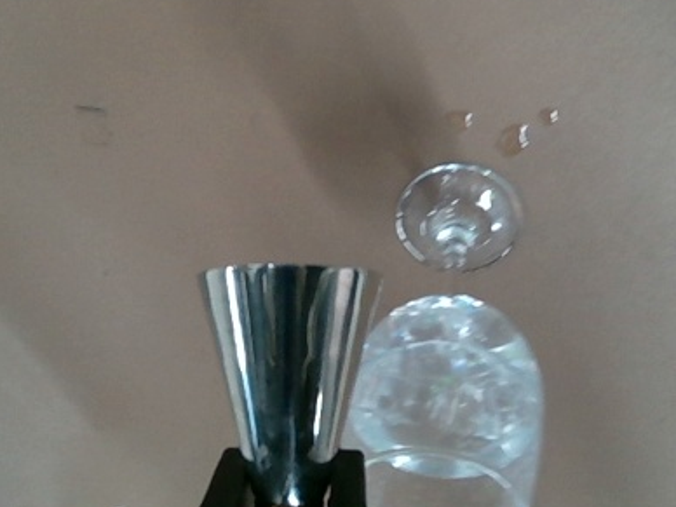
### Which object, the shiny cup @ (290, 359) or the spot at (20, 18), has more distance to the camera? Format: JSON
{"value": "spot at (20, 18)"}

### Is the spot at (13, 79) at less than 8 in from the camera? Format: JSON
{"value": false}

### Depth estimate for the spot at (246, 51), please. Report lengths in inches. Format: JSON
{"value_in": 13.8}

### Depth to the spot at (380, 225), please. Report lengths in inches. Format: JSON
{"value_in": 15.5}

